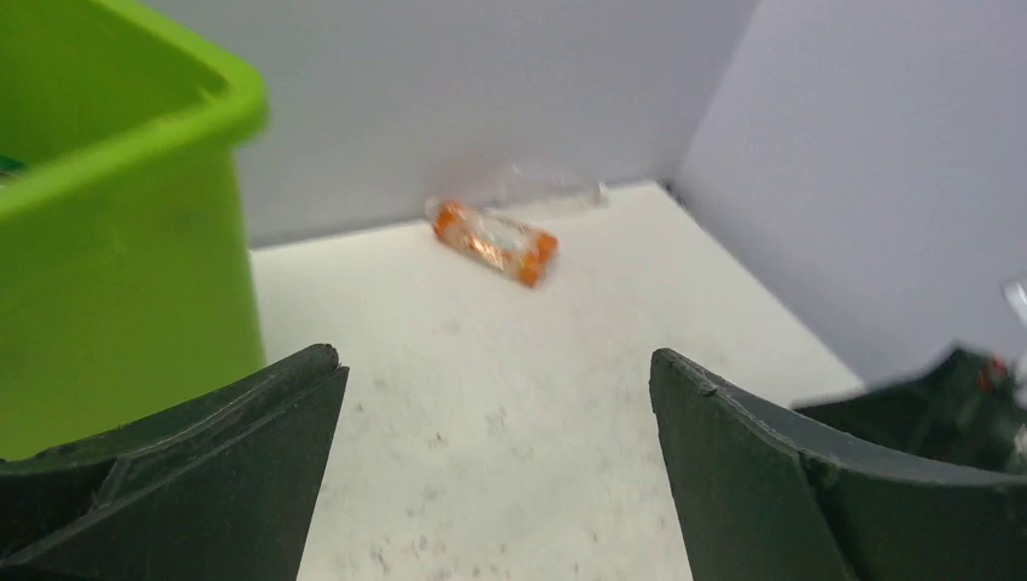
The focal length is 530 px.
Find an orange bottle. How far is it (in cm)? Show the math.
Position in the image: (515, 247)
Opposite edges: (477, 258), (498, 216)
Span in pixels = sqrt((498 - 477)^2 + (258 - 216)^2) = 47 px
Physical span ≈ 7.0 cm
Distance from the camera = focal length * physical span / span in pixels = 530 * 7.0 / 47 = 78.9 cm
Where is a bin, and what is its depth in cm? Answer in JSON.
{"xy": [130, 103], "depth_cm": 33.8}
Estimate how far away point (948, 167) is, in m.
0.64
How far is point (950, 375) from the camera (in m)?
0.32
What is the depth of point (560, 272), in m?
0.78
